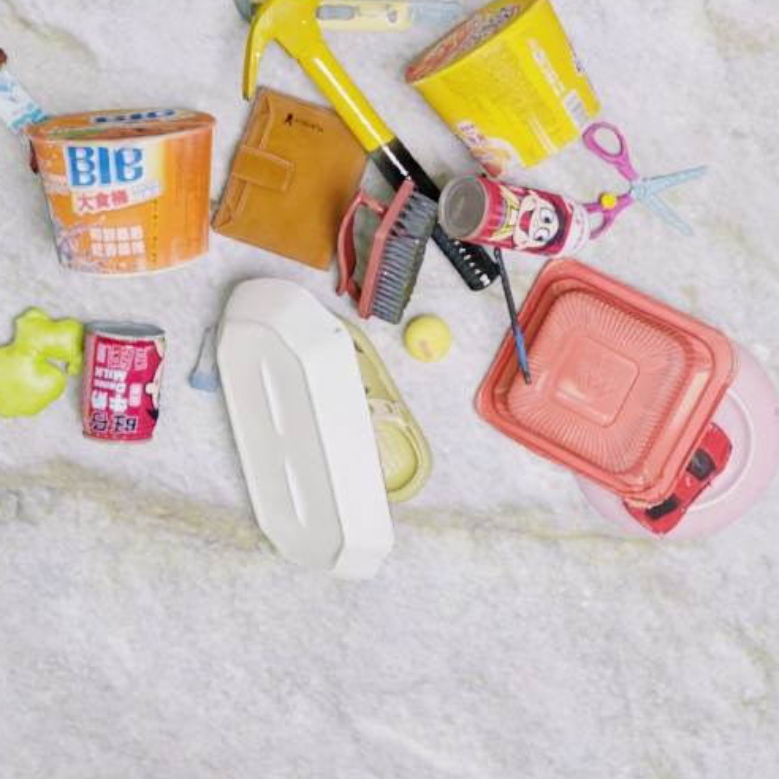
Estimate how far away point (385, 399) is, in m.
1.181
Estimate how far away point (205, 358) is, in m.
1.226
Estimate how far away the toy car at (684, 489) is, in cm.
122.5
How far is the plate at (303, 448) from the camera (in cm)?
118.2
